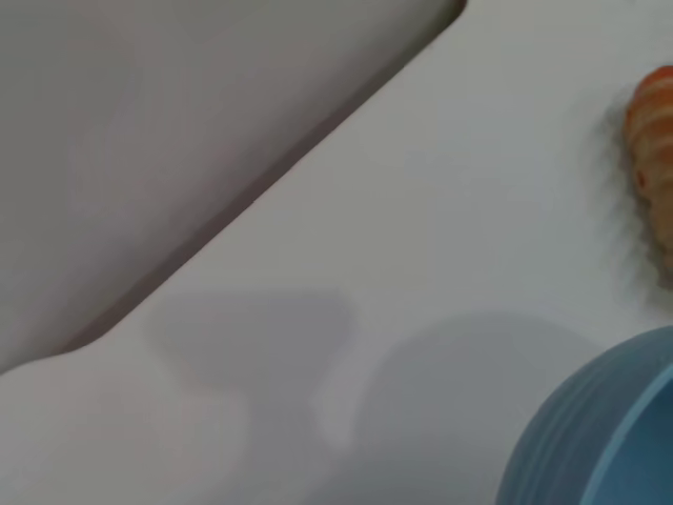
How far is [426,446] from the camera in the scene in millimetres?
316

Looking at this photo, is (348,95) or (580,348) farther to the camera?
(348,95)

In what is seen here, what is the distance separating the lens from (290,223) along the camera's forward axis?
372 mm

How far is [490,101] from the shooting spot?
0.403m

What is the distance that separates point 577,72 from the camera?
0.409m

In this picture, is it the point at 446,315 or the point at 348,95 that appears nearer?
the point at 446,315

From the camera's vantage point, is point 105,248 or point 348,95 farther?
point 348,95

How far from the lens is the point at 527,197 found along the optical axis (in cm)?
37.2

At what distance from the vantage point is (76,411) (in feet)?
1.084

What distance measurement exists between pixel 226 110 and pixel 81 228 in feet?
0.317

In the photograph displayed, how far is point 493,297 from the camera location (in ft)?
1.138

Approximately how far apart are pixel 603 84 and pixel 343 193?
0.586 feet

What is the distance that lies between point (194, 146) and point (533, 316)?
20.2cm

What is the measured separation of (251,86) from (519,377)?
0.682 ft

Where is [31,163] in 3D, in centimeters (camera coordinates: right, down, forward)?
(-12.4, -3.8, 26.9)

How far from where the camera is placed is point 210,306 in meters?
0.352

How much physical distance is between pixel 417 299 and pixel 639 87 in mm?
176

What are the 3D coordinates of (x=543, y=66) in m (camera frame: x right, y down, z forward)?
(0.136, -0.120, 0.412)

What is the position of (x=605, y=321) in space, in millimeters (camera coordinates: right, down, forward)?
(144, 35, 339)

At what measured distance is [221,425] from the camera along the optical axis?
0.324 meters

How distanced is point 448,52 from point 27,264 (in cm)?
28.3
